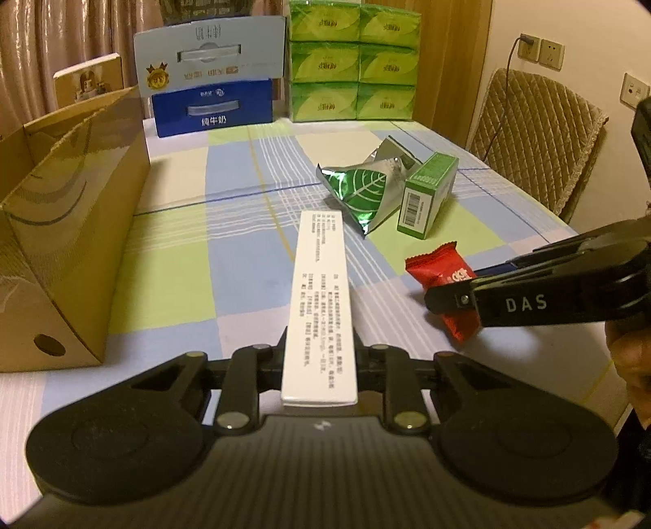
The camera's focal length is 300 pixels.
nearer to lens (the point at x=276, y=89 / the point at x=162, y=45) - The point at x=162, y=45.
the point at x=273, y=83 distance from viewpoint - 51.1 centimeters.
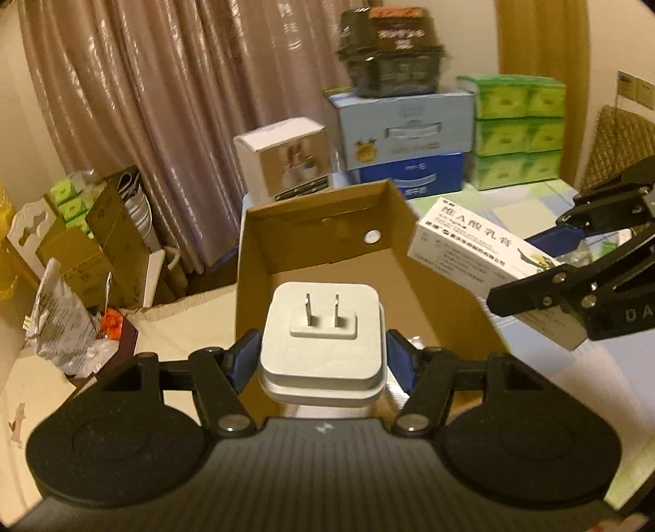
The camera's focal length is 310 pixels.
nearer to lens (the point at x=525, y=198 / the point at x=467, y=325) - The point at x=467, y=325.
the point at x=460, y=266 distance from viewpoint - 15.9 centimeters.
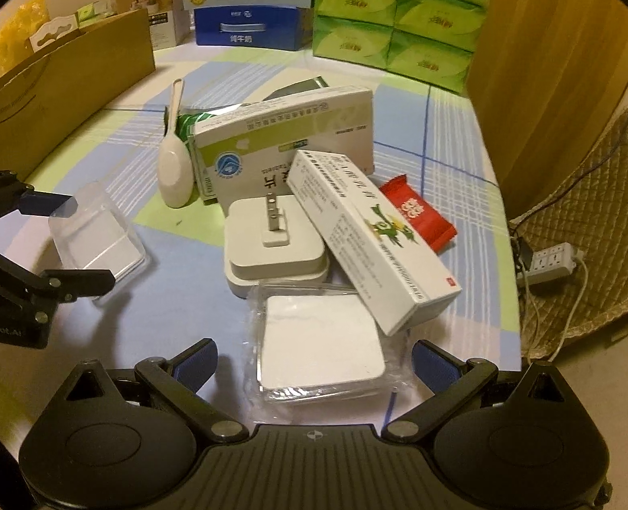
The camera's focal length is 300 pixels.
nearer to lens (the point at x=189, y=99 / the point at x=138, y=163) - The point at x=138, y=163.
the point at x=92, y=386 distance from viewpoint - 6.2 centimeters.
